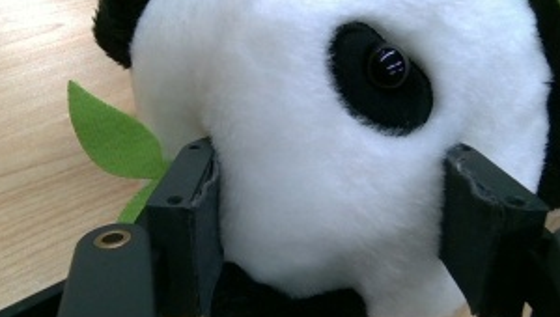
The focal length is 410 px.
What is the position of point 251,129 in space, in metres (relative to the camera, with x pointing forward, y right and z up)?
(0.080, -0.006, 0.006)

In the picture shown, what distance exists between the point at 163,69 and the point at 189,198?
0.04 meters

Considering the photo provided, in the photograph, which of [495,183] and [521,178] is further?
[521,178]

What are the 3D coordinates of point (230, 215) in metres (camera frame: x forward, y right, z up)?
(0.085, -0.010, -0.012)

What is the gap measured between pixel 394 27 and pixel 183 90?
50mm

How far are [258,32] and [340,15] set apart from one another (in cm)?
1.6

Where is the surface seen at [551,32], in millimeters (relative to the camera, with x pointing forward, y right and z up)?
(88, 60, 28)

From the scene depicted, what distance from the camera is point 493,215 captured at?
6.5 centimetres

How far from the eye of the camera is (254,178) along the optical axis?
8.1 cm

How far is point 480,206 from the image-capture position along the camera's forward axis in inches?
2.70

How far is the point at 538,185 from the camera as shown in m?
0.10

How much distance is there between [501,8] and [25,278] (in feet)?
0.49

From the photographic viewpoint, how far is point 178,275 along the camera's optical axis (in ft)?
0.24

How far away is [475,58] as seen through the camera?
8.0cm

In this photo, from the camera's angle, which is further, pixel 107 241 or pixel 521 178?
pixel 521 178

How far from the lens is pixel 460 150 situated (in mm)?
82

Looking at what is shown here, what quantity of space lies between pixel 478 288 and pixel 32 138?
6.24 inches

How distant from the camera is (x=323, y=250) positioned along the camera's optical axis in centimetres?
8.0

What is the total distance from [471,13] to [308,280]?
0.06 meters

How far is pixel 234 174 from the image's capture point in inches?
3.30
